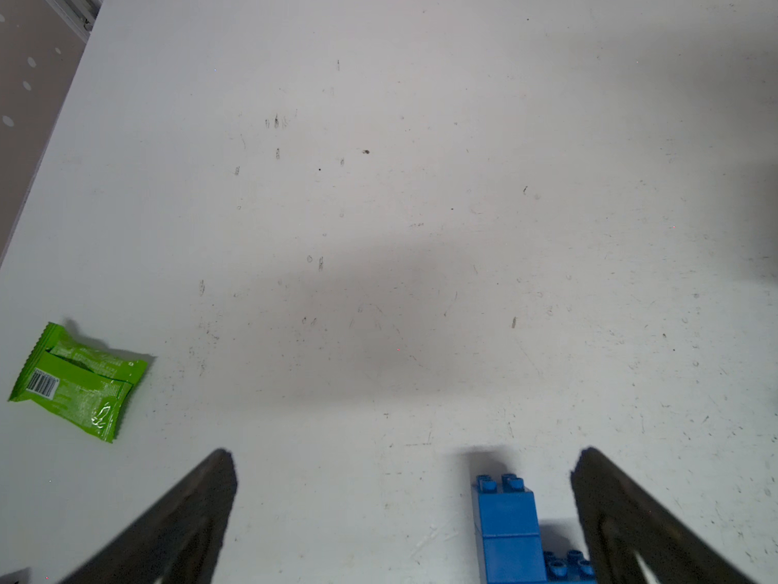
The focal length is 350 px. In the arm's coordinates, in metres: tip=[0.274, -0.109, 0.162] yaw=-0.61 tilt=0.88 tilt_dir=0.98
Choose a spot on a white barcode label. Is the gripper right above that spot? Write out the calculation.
White barcode label: pixel (42, 383)
Where the gripper would land: (408, 443)
Offset right in the image: about -0.260 m
Offset up in the image: about 0.038 m
Image right, in the arm's axes = (cos(yaw), sin(yaw)) = (cos(-0.61), sin(-0.61)) = (0.820, -0.573)
Image up, in the arm's axes = (-sin(yaw), cos(yaw)) = (0.573, 0.820)
Move = offset right * image right + offset up * image up = -0.260 * (0.820, -0.573) + 0.038 * (0.573, 0.820) = (-0.191, 0.180) m
Goal = tip + move = (0.274, -0.109) + (-0.191, 0.180) = (0.083, 0.071) m
Distance to move = sqrt((-0.191)^2 + 0.180^2) = 0.262 m
Lined up (within 0.02 m)? 0.262 >= 0.02, so no
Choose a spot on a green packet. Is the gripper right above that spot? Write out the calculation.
Green packet: pixel (73, 379)
Where the gripper would land: (408, 443)
Offset right in the image: about -0.239 m
Offset up in the image: about 0.039 m
Image right, in the arm's axes = (cos(yaw), sin(yaw)) = (cos(-0.61), sin(-0.61)) = (0.820, -0.573)
Image up, in the arm's axes = (-sin(yaw), cos(yaw)) = (0.573, 0.820)
Move = offset right * image right + offset up * image up = -0.239 * (0.820, -0.573) + 0.039 * (0.573, 0.820) = (-0.174, 0.169) m
Goal = tip + move = (0.274, -0.109) + (-0.174, 0.169) = (0.100, 0.060) m
Distance to move = sqrt((-0.174)^2 + 0.169^2) = 0.243 m
Lined up (within 0.02 m)? 0.243 >= 0.02, so no
